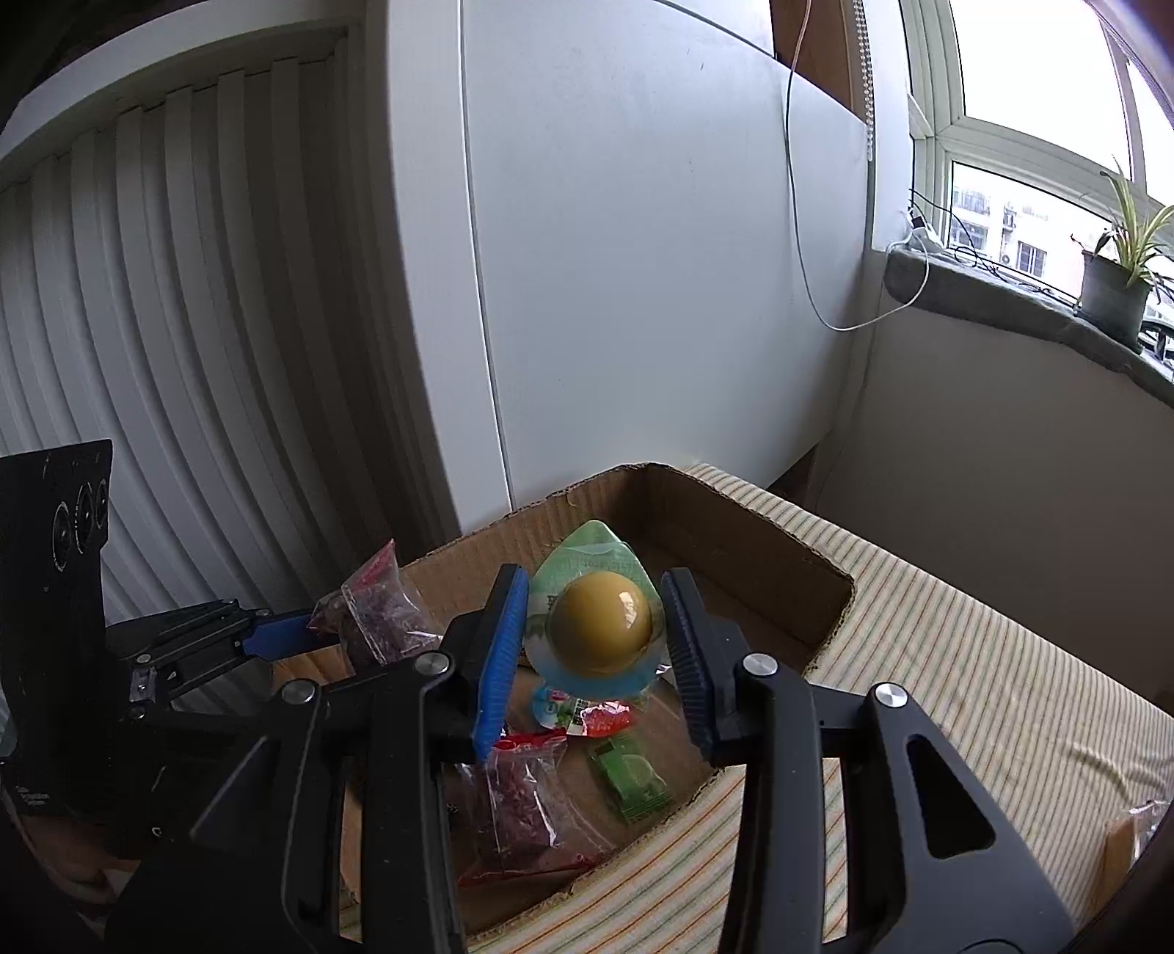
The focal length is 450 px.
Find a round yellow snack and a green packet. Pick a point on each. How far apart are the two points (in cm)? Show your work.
Round yellow snack: at (601, 617), depth ~ 9.5 cm
Green packet: at (642, 793), depth ~ 16.4 cm
Offset across the image ~ 11.8 cm
Depth offset = 16.4 - 9.5 = 6.9 cm
Distance = sqrt(offset across the image**2 + depth offset**2) = sqrt(11.8**2 + 6.9**2) = 13.7 cm
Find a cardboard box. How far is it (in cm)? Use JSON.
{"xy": [756, 574], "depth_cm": 24.6}
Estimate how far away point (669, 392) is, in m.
0.344
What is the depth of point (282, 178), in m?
0.199
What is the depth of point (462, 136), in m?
0.156
